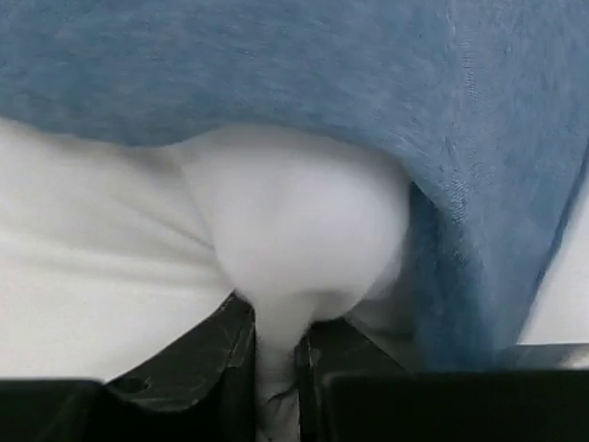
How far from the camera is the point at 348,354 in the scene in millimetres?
87

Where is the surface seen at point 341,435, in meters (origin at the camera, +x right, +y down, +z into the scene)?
(0.003, 0.015, 0.039)

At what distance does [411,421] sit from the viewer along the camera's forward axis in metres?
0.032

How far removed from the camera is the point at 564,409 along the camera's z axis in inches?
1.27

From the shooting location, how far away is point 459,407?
0.106ft

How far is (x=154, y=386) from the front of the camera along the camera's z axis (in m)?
0.074

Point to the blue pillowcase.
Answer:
(272, 6)

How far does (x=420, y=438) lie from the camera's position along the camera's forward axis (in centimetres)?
3.1

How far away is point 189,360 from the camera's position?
87 mm

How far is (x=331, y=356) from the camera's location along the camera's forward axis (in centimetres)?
8.7

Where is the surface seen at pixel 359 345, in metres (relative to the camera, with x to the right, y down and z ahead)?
(0.011, 0.021, 0.092)
